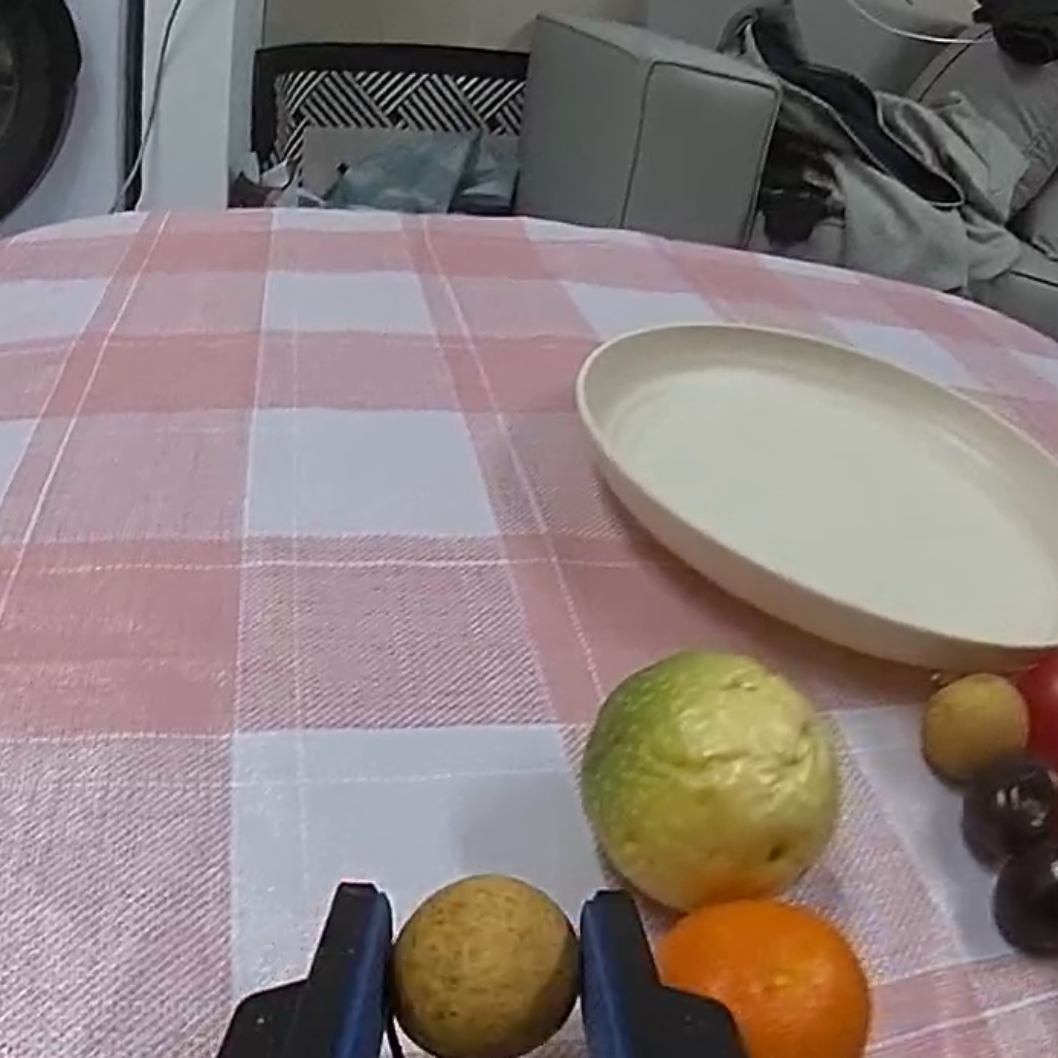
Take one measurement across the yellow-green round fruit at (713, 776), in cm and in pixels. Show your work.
True span ≈ 4.5 cm
Edges: (584, 801), (834, 754)
Span in pixels = √((834 − 584)² + (801 − 754)²) = 254 px
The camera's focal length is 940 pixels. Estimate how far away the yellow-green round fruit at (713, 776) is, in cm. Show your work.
Depth = focal length × true span ÷ span in pixels = 940 × 4.5 ÷ 254 = 16.7 cm
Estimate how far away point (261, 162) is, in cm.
158.2
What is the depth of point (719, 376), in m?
0.35
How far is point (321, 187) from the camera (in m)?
1.66
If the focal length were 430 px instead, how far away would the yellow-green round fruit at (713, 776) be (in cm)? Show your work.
Depth = focal length × true span ÷ span in pixels = 430 × 4.5 ÷ 254 = 7.6 cm
